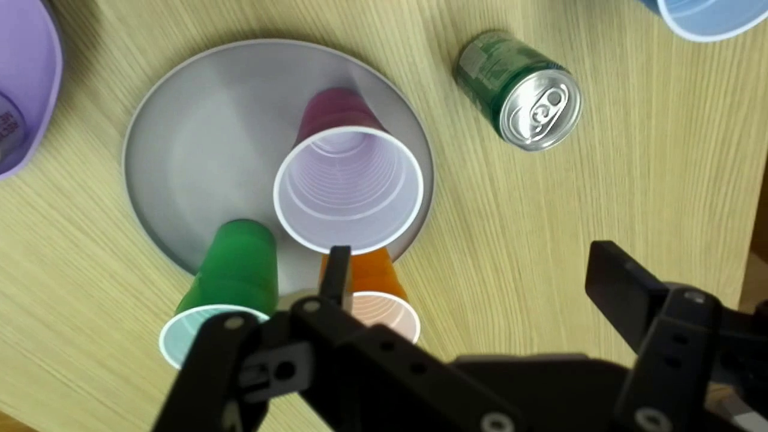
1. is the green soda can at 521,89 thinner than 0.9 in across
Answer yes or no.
no
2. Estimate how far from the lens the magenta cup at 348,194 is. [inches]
13.0 in
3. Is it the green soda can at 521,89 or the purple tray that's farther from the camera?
the purple tray
